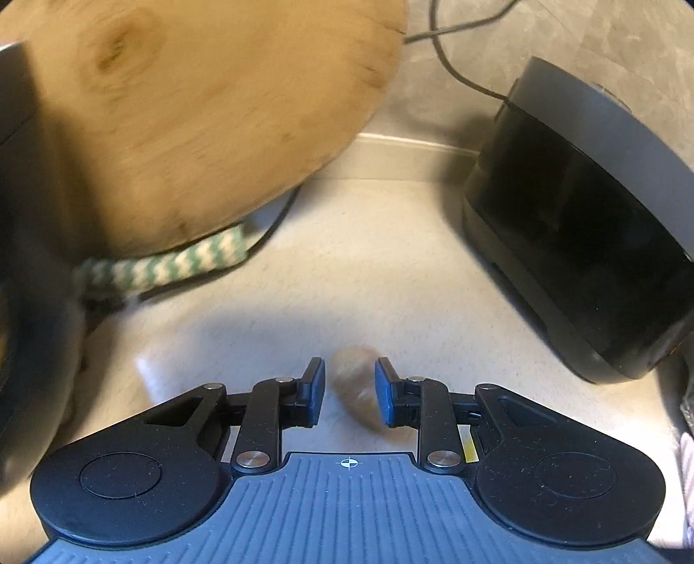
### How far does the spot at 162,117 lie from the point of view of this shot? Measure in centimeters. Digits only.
16.0

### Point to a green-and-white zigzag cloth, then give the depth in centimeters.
174,264, 20.2 centimeters

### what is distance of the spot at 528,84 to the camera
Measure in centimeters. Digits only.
24.0

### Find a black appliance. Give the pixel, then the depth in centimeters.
586,225, 21.8 centimeters

